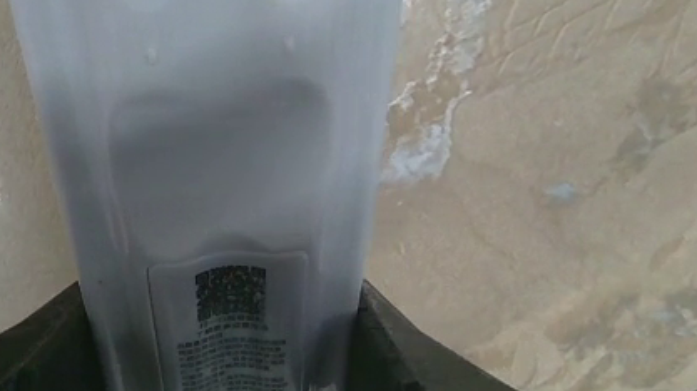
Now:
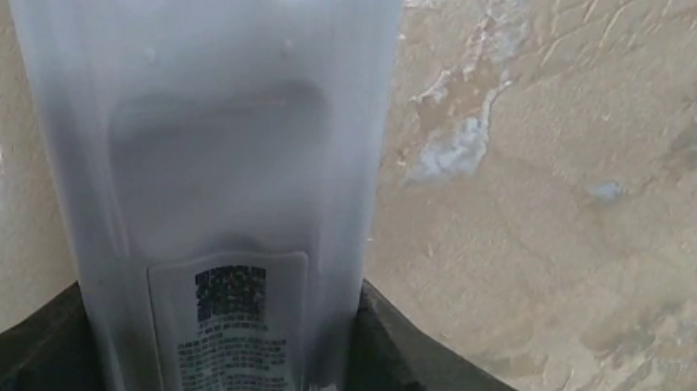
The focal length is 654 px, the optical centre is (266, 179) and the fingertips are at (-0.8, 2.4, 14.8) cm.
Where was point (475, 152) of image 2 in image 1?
[440, 156]
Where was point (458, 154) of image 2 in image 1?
[425, 158]
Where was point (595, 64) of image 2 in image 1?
[546, 75]
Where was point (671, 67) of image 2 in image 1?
[614, 77]
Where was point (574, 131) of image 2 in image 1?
[529, 136]
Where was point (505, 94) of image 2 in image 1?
[465, 102]
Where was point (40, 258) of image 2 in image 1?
[41, 258]
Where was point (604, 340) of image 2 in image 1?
[566, 333]
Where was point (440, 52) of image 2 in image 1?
[405, 65]
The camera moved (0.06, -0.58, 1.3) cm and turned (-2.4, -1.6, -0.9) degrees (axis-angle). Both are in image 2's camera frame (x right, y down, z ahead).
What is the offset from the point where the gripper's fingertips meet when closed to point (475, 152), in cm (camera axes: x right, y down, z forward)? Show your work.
Same point in image 1: (440, 156)
Lens distortion: small
With the camera's turn undone = (440, 156) rotated by (2.4, 1.6, 0.9) degrees = (461, 131)
Shift in y = 131 - 152 = -21 px
Pixels from centre = 131 - 179 = -48 px
Depth = (focal length * move down - pixels from centre * move ahead) / shift = (654 * (-0.58) - (-48) * 1.3) / (-21) = (-379.32 - (-62.4)) / (-21) = -316.92 / (-21) = 15.1 cm
Right of the camera = (x - centre x) * depth / focal length = (475 - 266) * 15.1 / 654 = 4.8 cm
Down from the camera = (y - centre y) * depth / focal length = (152 - 179) * 15.1 / 654 = -0.6 cm
Offset = (right, down, depth) - fingertips = (4.8, -0.6, 15.1) - (-0.8, 2.4, 14.8) = (5.6, -3.0, 0.3) cm
Would closing now pinch that exact spot? no
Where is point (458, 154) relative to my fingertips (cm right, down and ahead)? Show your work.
Same point in image 1: (425, 158)
Lens distortion: small
With the camera's turn undone = (425, 158) rotated by (2.4, 1.6, 0.9) degrees = (445, 133)
Shift in y = 133 - 154 = -21 px
Pixels from centre = 133 - 179 = -46 px
Depth = (focal length * move down - pixels from centre * move ahead) / shift = (654 * (-0.58) - (-46) * 1.3) / (-21) = (-379.32 - (-59.8)) / (-21) = -319.52 / (-21) = 15.2 cm
Right of the camera = (x - centre x) * depth / focal length = (458 - 266) * 15.2 / 654 = 4.5 cm
Down from the camera = (y - centre y) * depth / focal length = (154 - 179) * 15.2 / 654 = -0.6 cm
Offset = (right, down, depth) - fingertips = (4.5, -0.6, 15.2) - (-0.8, 2.4, 14.8) = (5.3, -3.0, 0.4) cm
Would closing now pinch that exact spot? no
